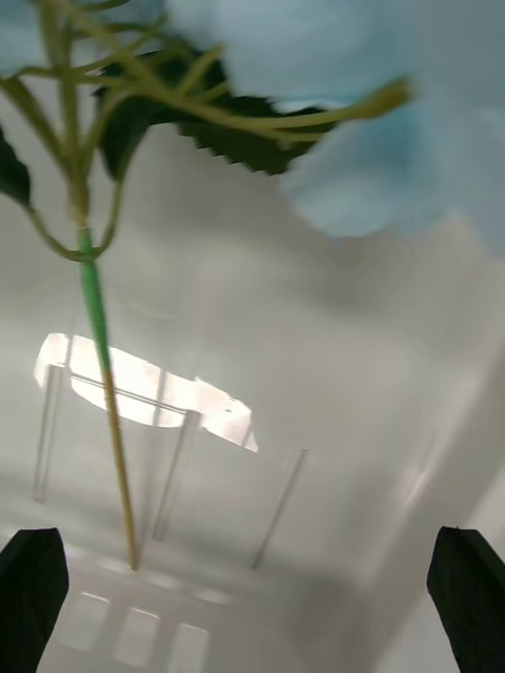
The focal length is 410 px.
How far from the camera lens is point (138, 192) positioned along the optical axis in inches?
5.94

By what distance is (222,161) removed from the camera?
0.145 meters

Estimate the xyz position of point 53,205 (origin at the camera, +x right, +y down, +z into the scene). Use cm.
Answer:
(-7.5, -5.0, 15.5)

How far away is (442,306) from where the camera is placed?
0.155 m

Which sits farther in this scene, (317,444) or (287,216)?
(317,444)

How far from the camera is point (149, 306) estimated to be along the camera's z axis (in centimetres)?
16.5

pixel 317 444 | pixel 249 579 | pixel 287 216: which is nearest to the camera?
pixel 287 216

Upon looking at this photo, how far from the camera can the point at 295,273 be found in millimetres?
156

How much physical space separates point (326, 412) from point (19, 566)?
0.120m

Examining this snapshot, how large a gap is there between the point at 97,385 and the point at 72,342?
2.2cm

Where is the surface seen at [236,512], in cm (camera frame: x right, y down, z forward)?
(-0.7, 8.3, 19.4)

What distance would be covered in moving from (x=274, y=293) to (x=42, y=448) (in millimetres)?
132

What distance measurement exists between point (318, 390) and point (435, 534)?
9.6 centimetres

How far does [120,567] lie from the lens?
0.209 metres

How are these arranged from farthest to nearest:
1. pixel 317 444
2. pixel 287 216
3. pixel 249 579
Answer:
1. pixel 249 579
2. pixel 317 444
3. pixel 287 216

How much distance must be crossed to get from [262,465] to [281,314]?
0.070m

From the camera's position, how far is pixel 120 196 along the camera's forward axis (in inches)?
5.78

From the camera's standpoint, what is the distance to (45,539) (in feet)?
0.310

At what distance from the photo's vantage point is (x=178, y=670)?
18.8cm

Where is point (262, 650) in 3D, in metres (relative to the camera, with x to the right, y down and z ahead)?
(0.006, 0.155, 0.202)

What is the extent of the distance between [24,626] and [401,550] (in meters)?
0.173

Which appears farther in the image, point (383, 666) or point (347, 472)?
point (383, 666)
